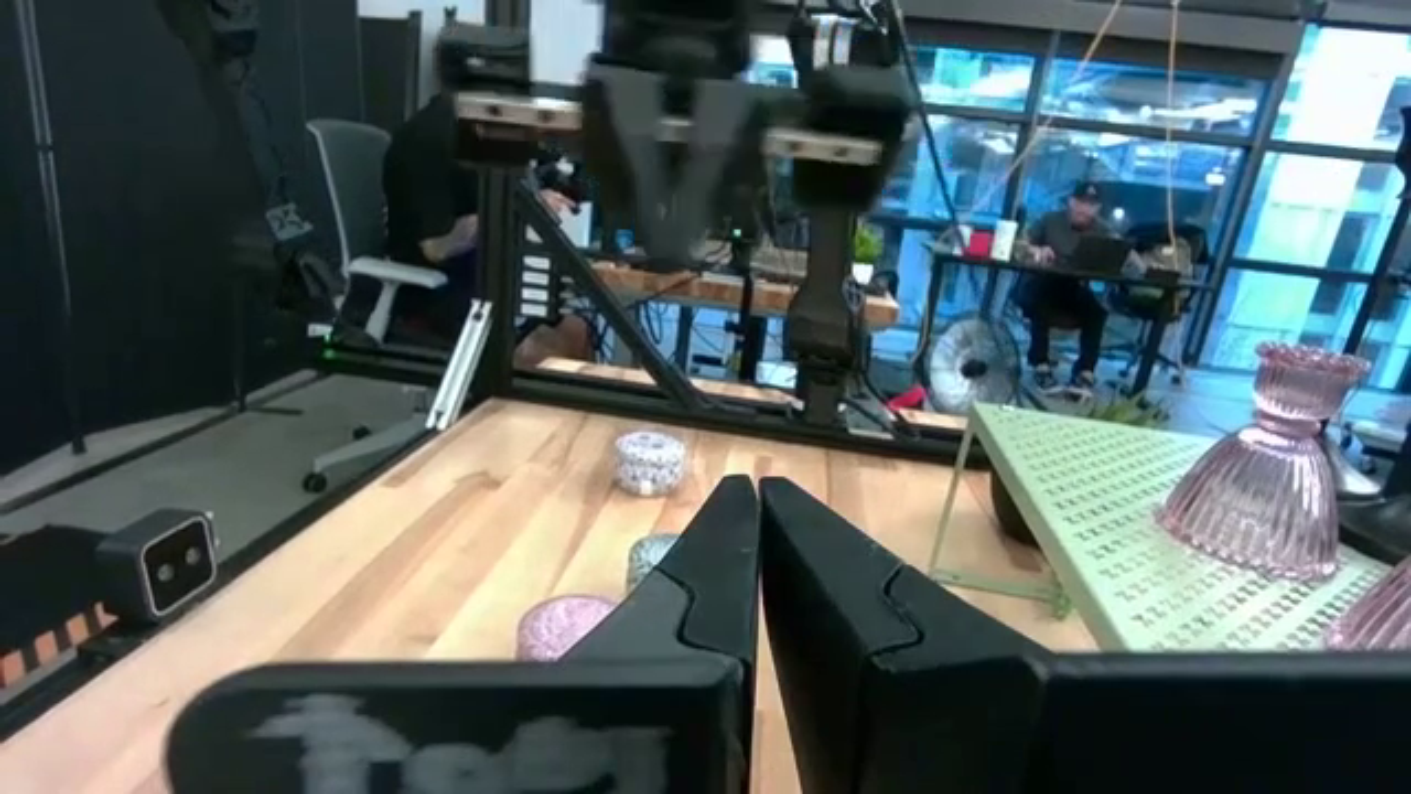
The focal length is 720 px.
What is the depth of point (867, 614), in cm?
6.6
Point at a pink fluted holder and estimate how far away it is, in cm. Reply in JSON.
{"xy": [1251, 503], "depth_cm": 30.8}
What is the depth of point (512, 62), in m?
0.279
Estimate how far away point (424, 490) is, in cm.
57.1
